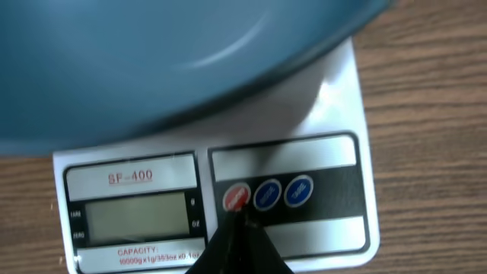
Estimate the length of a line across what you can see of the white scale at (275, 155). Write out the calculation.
Physical size ≈ 15.2 cm
Opposite edges: (57, 192), (369, 150)
Size in pixels = √((369 - 57)² + (192 - 150)²) = 315 px
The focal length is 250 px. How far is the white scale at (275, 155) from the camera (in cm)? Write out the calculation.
Distance = focal length · physical size / size in pixels = 250 · 15.2 / 315 = 12.1 cm
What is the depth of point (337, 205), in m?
0.112
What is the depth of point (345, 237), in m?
0.111
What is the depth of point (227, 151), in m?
0.115
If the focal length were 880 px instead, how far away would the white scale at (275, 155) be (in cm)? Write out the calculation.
Distance = focal length · physical size / size in pixels = 880 · 15.2 / 315 = 42.5 cm
